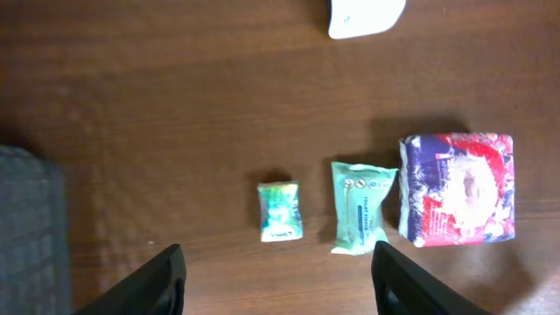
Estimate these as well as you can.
**Is the packet at pixel (362, 182) leftward or rightward of the gripper?**
Right.

**With 15 centimetres more along my pointing direction, would I still be short of the packet at pixel (362, 182)?**
Yes.

